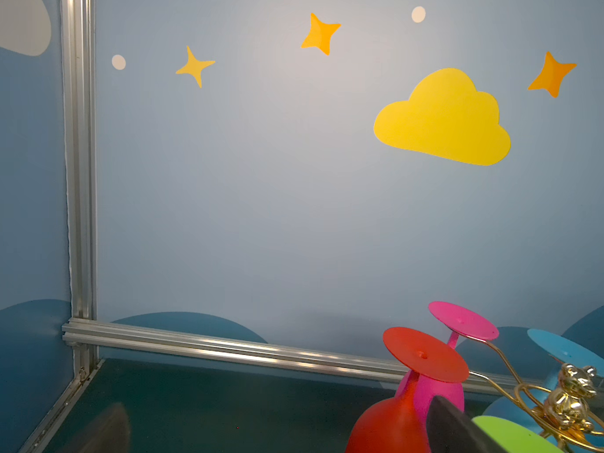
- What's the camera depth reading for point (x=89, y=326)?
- about 51.1 cm
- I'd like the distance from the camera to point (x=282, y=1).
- about 46.2 cm
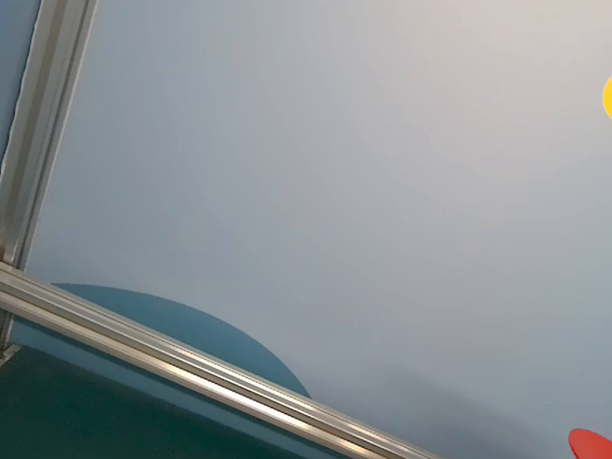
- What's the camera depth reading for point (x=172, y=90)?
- about 52.7 cm
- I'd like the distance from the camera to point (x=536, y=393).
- about 59.7 cm
